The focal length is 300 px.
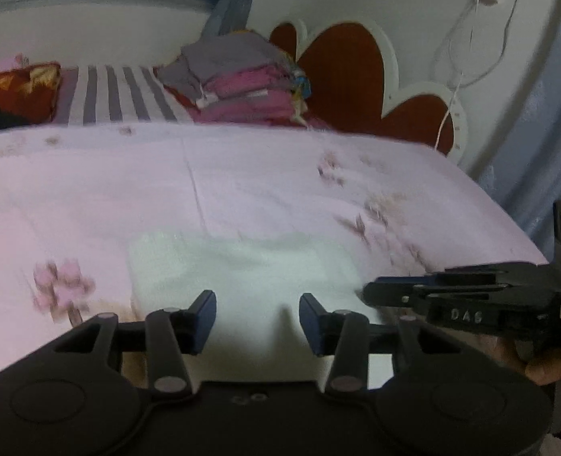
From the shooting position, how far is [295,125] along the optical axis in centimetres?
128.2

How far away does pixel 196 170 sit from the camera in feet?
1.109

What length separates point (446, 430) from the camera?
4.1cm

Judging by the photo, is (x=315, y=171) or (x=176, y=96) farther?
(x=176, y=96)

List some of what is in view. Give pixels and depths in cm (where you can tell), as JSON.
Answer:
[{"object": "small white cloth", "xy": [235, 269]}, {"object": "pink flowered bedsheet", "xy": [106, 197], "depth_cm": 25.4}, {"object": "red headboard", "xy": [347, 68], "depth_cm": 126.5}, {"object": "red pillow", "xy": [14, 88]}]

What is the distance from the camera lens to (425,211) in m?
0.511

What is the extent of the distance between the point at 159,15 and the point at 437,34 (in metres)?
1.453

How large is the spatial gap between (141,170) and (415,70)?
3.973 ft

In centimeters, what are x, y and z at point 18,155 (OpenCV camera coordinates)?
(-29.6, -8.4, 23.5)

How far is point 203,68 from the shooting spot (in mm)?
1241

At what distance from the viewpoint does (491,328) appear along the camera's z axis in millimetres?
138

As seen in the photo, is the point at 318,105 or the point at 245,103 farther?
the point at 318,105

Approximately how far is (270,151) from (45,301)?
361 mm

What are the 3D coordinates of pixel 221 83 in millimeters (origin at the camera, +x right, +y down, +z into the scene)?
(-250, -627, 1172)

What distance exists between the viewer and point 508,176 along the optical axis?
0.788m

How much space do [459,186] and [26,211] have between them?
899 mm

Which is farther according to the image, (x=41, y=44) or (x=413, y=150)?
(x=41, y=44)

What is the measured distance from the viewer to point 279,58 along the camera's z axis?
4.199ft
